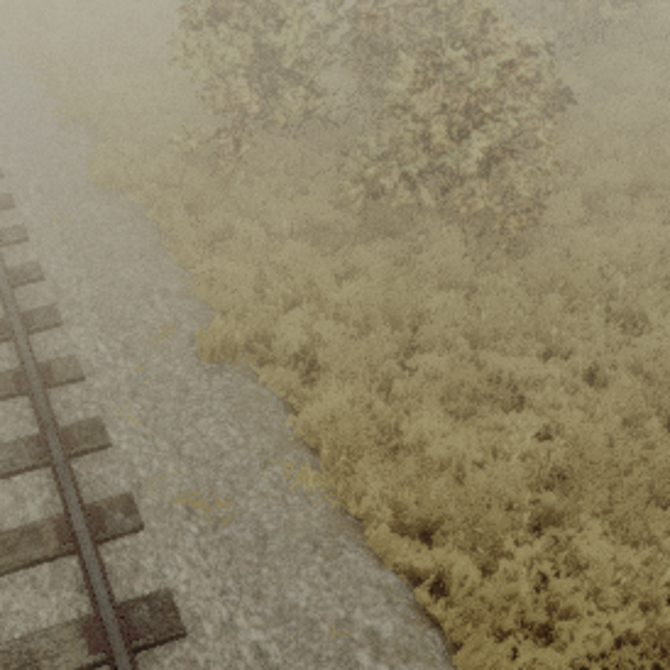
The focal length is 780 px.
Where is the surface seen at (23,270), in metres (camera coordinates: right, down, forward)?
(-3.69, -0.77, 8.90)

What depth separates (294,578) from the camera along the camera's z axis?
5.76 meters

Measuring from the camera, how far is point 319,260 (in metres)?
9.24

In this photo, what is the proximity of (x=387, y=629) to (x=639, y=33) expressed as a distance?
14.0 metres

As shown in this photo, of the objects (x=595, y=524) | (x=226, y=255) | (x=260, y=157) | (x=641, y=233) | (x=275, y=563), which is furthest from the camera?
(x=260, y=157)

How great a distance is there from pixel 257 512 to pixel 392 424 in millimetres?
1781

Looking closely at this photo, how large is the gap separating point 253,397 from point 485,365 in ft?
8.49

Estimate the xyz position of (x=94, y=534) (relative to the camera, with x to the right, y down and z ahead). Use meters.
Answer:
(-1.86, 1.55, 5.72)

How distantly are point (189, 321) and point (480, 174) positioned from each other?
4.36 metres

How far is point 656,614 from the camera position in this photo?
6.17 meters

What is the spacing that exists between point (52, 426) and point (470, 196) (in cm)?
586

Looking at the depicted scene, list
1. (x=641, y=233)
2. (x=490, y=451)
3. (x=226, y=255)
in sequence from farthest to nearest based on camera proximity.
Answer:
1. (x=641, y=233)
2. (x=226, y=255)
3. (x=490, y=451)

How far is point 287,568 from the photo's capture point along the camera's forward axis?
5.82 meters

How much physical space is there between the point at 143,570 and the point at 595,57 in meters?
12.3

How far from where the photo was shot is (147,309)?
8632 mm

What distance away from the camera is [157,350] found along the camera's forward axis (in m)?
8.02

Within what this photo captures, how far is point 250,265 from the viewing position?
9.92 m

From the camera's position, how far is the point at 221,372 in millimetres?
7795

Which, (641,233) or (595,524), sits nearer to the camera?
(595,524)

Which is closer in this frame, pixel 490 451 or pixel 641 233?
pixel 490 451

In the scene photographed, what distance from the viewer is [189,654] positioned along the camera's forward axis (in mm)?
5005

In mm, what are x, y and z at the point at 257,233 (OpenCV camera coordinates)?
(-1023, -1250, 10107)

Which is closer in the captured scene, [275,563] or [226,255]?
[275,563]
